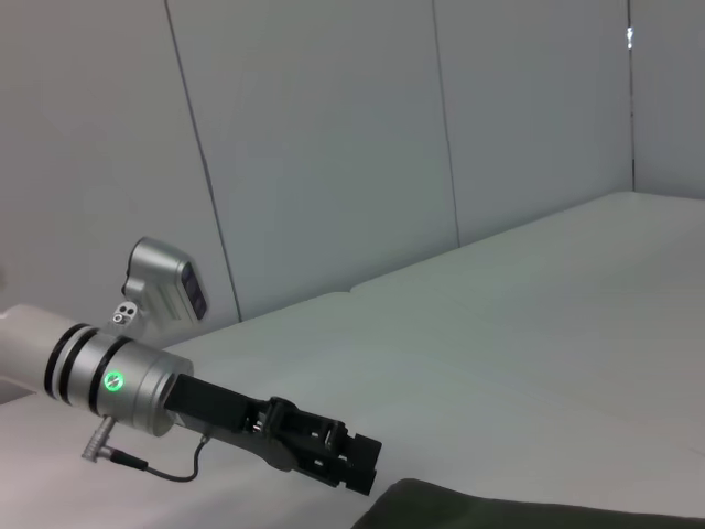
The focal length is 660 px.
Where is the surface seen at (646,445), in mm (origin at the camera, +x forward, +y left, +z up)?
(517, -220, -137)

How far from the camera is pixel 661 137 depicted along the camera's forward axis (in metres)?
1.14

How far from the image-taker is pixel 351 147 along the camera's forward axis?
38.04 inches

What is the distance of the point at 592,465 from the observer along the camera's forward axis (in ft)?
1.66

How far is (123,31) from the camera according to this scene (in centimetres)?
79.2

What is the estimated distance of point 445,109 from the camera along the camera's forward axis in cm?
102.1

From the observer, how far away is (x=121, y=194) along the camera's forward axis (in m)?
0.84

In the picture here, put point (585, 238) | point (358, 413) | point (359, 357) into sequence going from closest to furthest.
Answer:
point (358, 413) < point (359, 357) < point (585, 238)

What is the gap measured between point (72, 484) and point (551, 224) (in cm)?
80.4

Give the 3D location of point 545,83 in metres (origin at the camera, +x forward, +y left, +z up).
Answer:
(1.089, -0.303, 0.299)

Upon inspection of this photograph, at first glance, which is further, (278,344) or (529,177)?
(529,177)

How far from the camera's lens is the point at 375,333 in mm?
813

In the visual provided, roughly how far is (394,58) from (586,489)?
0.67m

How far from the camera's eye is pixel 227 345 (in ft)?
2.82

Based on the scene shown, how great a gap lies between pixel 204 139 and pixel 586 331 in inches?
20.64

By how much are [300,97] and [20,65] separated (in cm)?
33.8

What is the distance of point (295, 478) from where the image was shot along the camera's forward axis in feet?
1.81

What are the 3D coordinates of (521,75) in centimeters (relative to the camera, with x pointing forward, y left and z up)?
(106.4, -25.8, 30.4)

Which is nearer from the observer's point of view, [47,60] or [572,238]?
[47,60]

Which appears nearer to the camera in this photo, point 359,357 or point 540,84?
point 359,357

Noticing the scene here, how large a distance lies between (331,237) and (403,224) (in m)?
0.12

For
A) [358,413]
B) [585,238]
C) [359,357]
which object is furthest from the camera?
[585,238]

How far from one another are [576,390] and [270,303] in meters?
0.49
